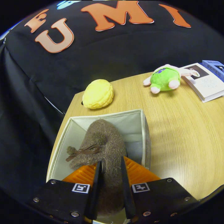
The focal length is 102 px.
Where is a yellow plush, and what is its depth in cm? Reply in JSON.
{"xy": [97, 93], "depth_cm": 41.8}
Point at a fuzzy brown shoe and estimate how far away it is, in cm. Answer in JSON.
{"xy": [102, 146], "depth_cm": 14.7}
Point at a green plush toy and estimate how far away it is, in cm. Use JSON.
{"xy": [166, 79], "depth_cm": 31.4}
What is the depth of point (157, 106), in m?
0.37
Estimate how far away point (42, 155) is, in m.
0.60
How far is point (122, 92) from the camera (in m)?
0.51
